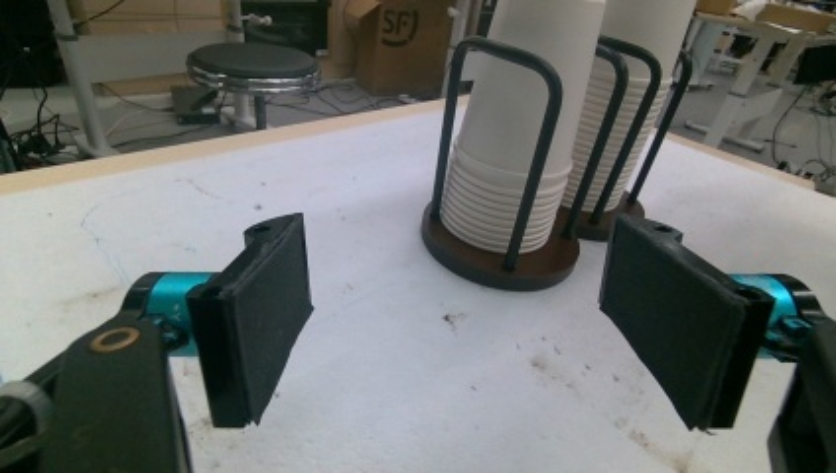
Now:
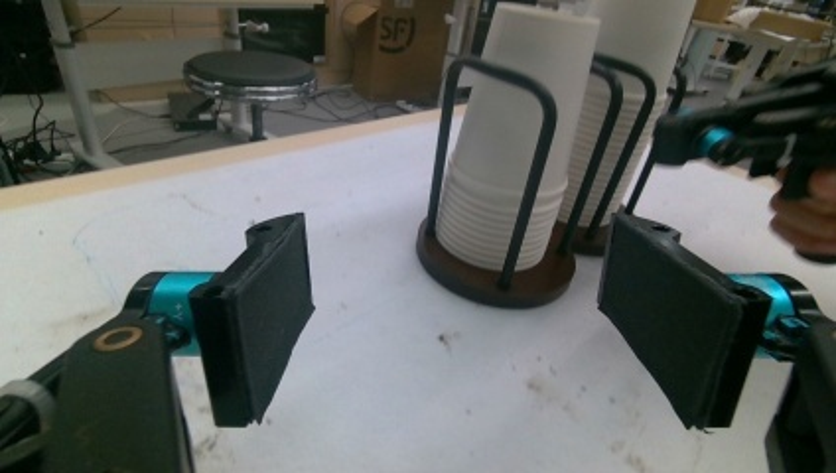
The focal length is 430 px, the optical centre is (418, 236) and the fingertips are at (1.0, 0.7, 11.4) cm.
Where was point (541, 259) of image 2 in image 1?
[545, 241]
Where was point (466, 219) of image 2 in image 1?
[471, 202]
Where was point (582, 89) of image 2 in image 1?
[587, 72]
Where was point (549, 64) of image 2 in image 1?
[554, 44]
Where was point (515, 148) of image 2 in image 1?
[520, 130]
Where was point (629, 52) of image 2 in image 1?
[634, 37]
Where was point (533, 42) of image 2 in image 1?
[539, 22]
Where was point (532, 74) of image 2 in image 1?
[538, 53]
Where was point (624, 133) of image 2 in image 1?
[628, 117]
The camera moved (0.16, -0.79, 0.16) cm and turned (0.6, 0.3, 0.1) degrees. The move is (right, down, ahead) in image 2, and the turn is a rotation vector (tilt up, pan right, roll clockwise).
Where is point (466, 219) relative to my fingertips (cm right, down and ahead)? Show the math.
Same point in image 1: (471, 202)
Lens distortion: small
Without the rotation = (471, 202) rotated by (-0.6, -0.3, -0.1) degrees = (469, 206)
Parallax in y = 206 - 219 = -13 px
Pixels from centre = 206 - 236 = -30 px
Depth = (focal length * move down - pixels from centre * move ahead) / parallax = (430 * (-0.79) - (-30) * 0.16) / (-13) = (-339.7 - (-4.8)) / (-13) = -334.9 / (-13) = 25.8 cm
Right of the camera = (x - centre x) * depth / focal length = (466 - 418) * 25.8 / 430 = 2.9 cm
Down from the camera = (y - centre y) * depth / focal length = (219 - 236) * 25.8 / 430 = -1.0 cm
Offset = (right, down, depth) - fingertips = (2.9, -1.0, 25.8) - (1.0, 0.7, 11.4) = (1.9, -1.7, 14.4) cm
Between the fingers? no
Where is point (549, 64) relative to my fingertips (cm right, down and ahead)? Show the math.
Same point in image 1: (554, 44)
Lens distortion: small
Without the rotation = (554, 44) rotated by (-0.6, -0.3, -0.1) degrees = (551, 49)
Parallax in y = 49 - 64 = -15 px
Pixels from centre = 49 - 236 = -187 px
Depth = (focal length * move down - pixels from centre * move ahead) / parallax = (430 * (-0.79) - (-187) * 0.16) / (-15) = (-339.7 - (-29.92)) / (-15) = -309.78 / (-15) = 20.7 cm
Right of the camera = (x - centre x) * depth / focal length = (549 - 418) * 20.7 / 430 = 6.3 cm
Down from the camera = (y - centre y) * depth / focal length = (64 - 236) * 20.7 / 430 = -8.3 cm
Offset = (right, down, depth) - fingertips = (6.3, -8.3, 20.7) - (1.0, 0.7, 11.4) = (5.3, -9.0, 9.3) cm
Between the fingers? no
